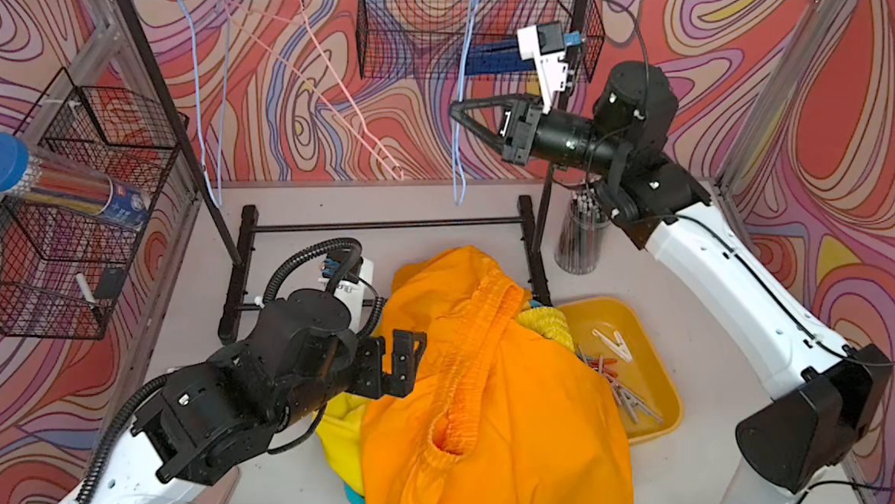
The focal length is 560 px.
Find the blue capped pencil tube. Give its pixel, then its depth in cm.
(126, 205), 76.6 cm
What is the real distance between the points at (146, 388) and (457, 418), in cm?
40.4
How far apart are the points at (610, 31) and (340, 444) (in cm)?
82.4
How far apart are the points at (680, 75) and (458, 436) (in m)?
0.786
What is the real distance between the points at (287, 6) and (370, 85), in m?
0.205
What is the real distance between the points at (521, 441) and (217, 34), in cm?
84.1
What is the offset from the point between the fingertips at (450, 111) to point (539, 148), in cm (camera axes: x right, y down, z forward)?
9.6, 4.7, -3.3
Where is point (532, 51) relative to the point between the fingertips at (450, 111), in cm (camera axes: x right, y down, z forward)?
8.4, -5.1, -5.5
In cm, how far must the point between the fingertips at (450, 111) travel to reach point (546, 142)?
11.6
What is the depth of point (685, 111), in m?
1.130
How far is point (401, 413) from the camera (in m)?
0.738
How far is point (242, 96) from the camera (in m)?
1.098
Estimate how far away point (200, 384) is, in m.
0.448
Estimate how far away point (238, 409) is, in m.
0.443
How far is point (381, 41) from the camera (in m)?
1.023
